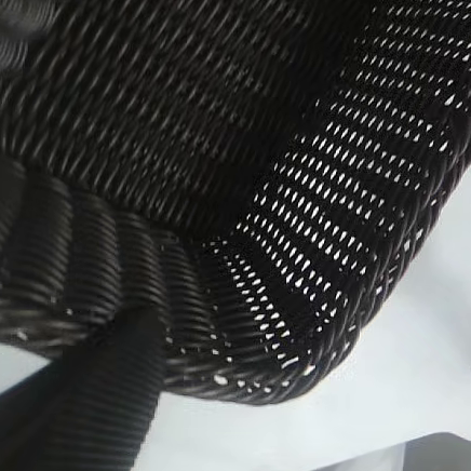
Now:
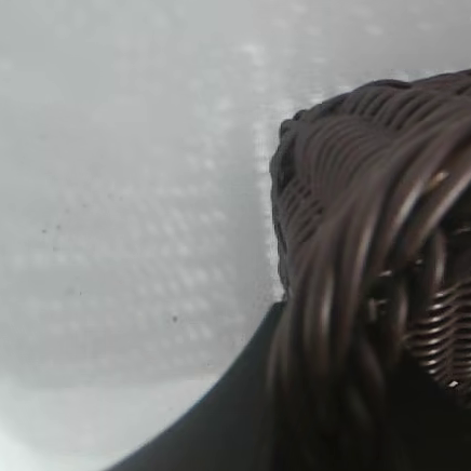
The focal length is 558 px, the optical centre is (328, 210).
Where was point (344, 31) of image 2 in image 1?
out of view
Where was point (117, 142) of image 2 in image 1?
out of view
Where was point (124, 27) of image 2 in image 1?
out of view
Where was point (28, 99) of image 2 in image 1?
out of view
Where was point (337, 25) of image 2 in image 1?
out of view
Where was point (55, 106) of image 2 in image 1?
out of view
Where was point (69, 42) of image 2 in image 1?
out of view
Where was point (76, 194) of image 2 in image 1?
out of view
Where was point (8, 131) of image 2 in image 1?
out of view
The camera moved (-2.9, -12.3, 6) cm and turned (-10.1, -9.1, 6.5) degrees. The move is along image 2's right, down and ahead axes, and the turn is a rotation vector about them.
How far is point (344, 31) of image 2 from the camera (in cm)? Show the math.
In image 1: out of view, so can't triangulate
Depth by eye ≈ 17.5 cm
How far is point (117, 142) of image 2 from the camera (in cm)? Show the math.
In image 1: out of view, so can't triangulate
Depth by eye ≈ 16.3 cm
